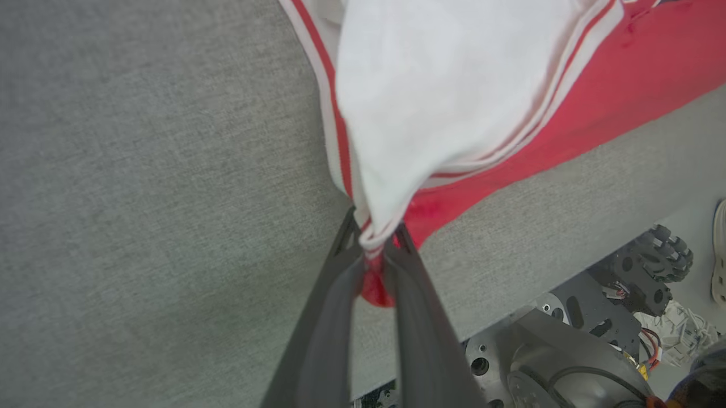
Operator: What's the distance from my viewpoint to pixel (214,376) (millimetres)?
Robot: ~123 millimetres
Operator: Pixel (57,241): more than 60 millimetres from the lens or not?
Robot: Yes
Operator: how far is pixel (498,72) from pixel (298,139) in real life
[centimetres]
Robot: ~9.0 centimetres
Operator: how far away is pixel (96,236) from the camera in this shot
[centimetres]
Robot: ~10.3 centimetres
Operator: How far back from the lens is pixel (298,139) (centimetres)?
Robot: ~11.6 centimetres
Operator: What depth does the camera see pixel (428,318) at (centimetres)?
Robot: ~6.2 centimetres
